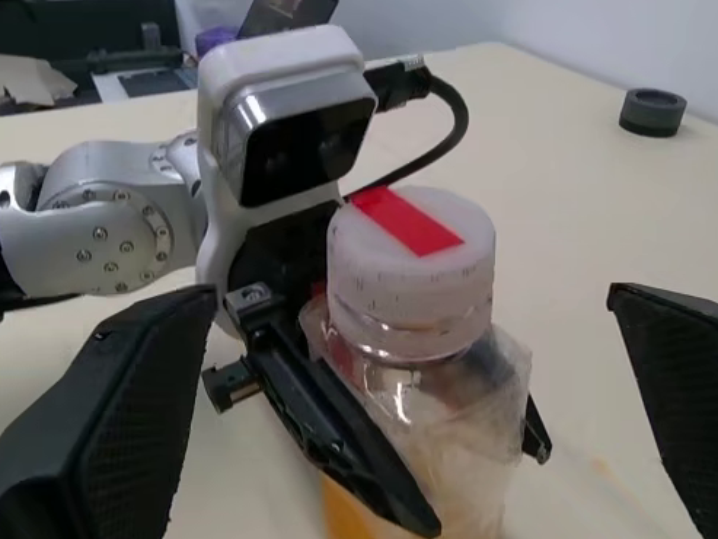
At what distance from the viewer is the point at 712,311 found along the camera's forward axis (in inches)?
3.13

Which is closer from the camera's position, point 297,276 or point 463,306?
point 463,306

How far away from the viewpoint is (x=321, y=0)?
3.122ft

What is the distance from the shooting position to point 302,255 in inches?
7.57

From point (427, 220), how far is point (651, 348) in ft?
0.22

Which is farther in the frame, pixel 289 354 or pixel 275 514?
pixel 275 514

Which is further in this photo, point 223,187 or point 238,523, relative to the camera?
point 238,523

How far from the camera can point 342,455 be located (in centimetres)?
13.8

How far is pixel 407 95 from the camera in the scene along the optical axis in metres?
0.18

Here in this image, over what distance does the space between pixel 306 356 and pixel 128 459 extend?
0.323 feet

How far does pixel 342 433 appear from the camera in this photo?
14.2 cm

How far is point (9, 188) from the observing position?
0.22 meters

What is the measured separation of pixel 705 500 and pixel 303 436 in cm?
9.4

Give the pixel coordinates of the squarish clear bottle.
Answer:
(421,378)

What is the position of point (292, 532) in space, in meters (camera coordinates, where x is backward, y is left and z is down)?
(-0.255, 0.029, 0.115)

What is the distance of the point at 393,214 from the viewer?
150 mm

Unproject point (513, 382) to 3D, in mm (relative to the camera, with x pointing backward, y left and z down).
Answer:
(-149, -40, 29)

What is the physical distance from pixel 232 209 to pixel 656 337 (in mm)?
128
